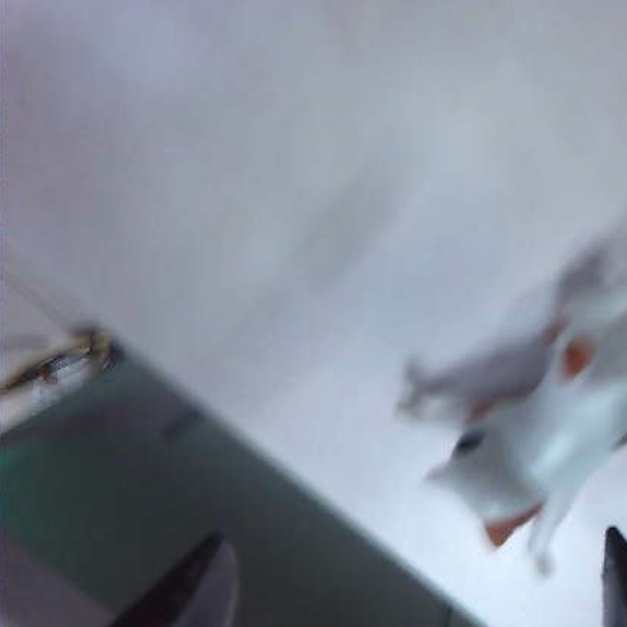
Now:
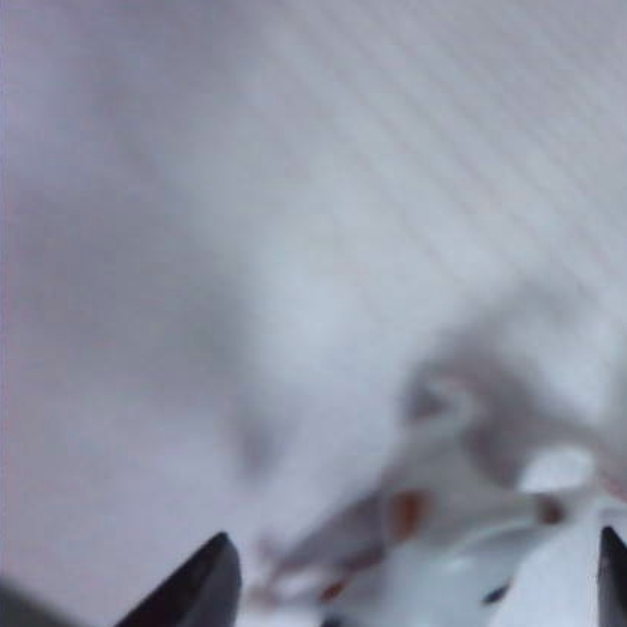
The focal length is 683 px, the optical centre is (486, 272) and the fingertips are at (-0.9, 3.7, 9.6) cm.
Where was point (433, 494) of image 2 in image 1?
[598, 346]
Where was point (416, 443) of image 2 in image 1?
[582, 304]
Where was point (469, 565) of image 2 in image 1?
[616, 408]
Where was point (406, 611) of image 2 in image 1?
[551, 432]
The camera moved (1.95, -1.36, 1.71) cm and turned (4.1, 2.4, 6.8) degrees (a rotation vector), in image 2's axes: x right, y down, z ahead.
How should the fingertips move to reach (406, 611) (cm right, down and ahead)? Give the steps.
Same point in image 1: (551, 432)
Lens distortion: small
With the camera's turn undone = (551, 432) rotated by (-4.1, -2.4, -6.8) degrees = (545, 476)
Parallax in x = 545 - 406 = 139 px
Pixels from centre = 545 - 486 = 59 px
Depth = (focal length * move right - pixels from centre * move ahead) / parallax = (683 * 1.95 - 59 * 1.71) / 139 = (1331.85 - 100.89) / 139 = 1230.96 / 139 = 8.9 cm
Right of the camera = (x - centre x) * depth / focal length = (406 - 486) * 8.9 / 683 = -1.0 cm
Down from the camera = (y - centre y) * depth / focal length = (611 - 272) * 8.9 / 683 = 4.4 cm
Offset = (right, down, depth) - fingertips = (-1.0, 4.4, 8.9) - (-0.9, 3.7, 9.6) = (-0.1, 0.7, -0.7) cm
Is that point where the fingertips would close? yes
